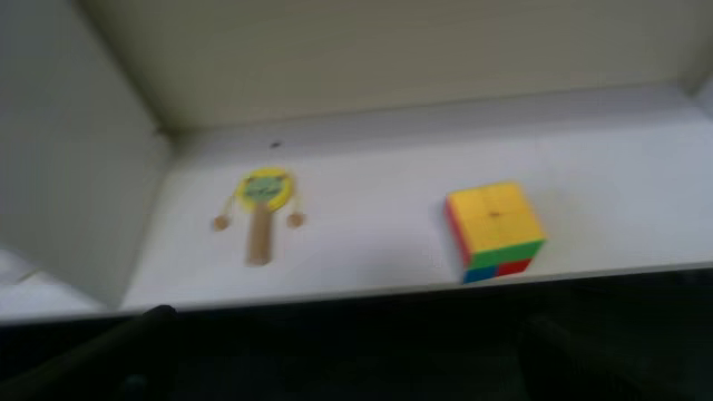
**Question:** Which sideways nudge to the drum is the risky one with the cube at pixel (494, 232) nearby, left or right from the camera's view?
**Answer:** right

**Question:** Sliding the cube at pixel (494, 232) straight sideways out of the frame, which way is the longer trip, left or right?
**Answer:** left

